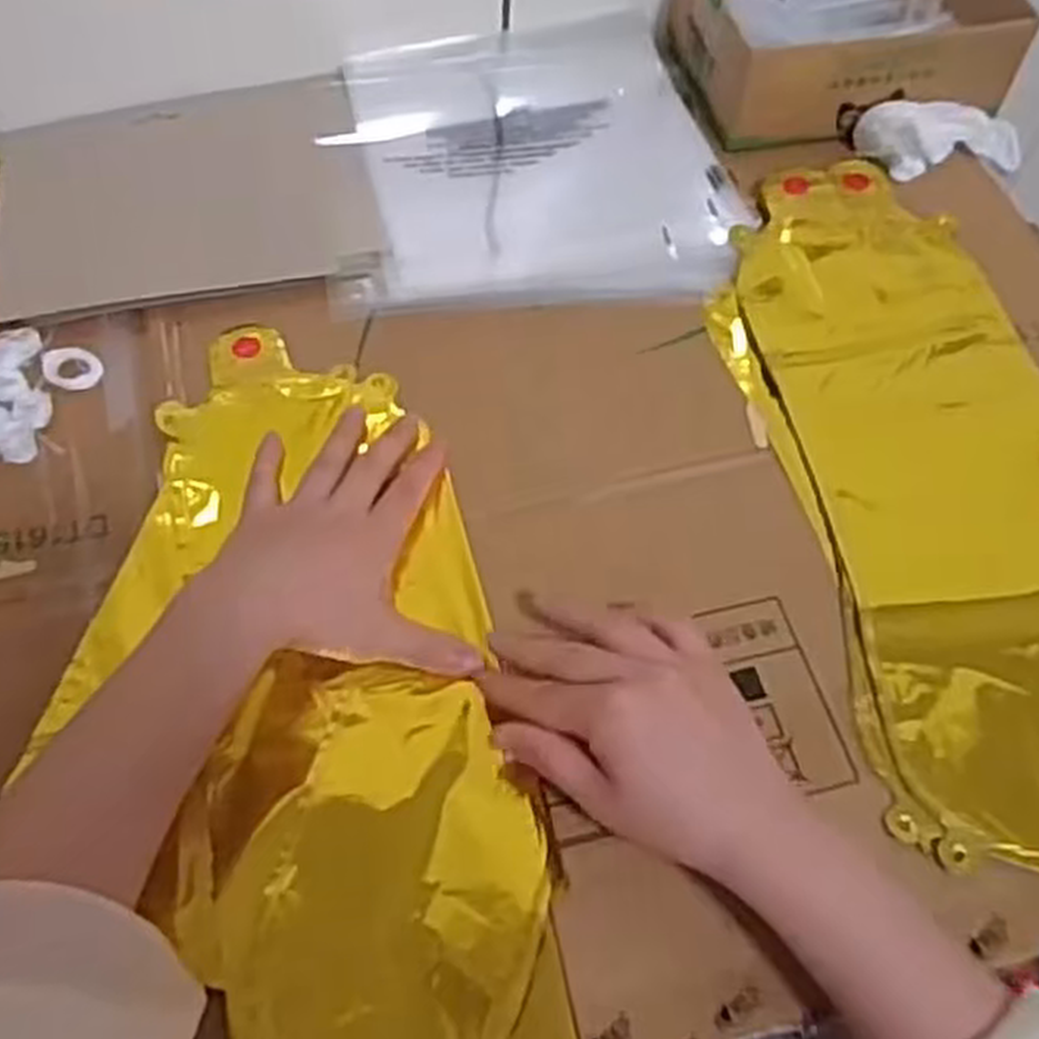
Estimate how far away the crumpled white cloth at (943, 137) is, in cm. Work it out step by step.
Edges: (851, 141), (1020, 141)
Real size: about 10.2 cm
Apparent size = 1020 - 851 = 169 px
Focal length: about 1080 px
Depth = focal length * real size / apparent size = 1080 * 10.2 / 169 = 65.2 cm
